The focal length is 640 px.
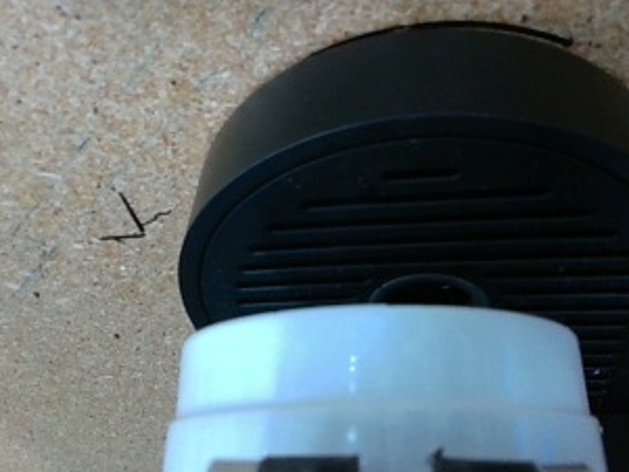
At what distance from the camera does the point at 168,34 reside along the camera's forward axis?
135 mm

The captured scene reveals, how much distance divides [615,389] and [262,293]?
3.90 inches

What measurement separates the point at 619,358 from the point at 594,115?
7.4cm

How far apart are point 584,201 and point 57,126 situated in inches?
4.74

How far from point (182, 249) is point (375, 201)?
0.045 m

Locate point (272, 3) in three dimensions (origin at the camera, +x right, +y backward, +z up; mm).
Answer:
(-8, -128, 46)

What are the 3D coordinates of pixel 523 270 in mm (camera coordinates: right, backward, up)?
(45, -138, -7)

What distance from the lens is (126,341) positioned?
0.763 feet

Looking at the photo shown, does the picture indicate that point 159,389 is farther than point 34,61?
Yes

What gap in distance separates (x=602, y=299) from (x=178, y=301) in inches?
5.07

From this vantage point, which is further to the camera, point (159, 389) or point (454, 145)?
point (159, 389)

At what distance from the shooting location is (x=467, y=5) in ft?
0.409

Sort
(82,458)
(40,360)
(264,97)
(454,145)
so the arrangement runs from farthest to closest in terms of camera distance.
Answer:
(82,458) > (40,360) > (264,97) > (454,145)

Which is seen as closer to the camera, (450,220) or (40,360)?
(450,220)

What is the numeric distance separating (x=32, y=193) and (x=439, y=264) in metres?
0.112

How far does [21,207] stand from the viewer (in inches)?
7.14

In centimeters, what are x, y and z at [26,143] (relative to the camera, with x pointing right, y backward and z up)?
(-7.2, -16.2, 2.3)

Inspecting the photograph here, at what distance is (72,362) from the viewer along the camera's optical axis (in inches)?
9.76

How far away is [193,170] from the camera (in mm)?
164

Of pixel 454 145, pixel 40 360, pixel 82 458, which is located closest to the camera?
pixel 454 145

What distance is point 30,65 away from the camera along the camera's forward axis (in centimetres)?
14.4

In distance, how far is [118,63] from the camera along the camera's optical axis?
142 mm

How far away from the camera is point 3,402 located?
0.919 feet
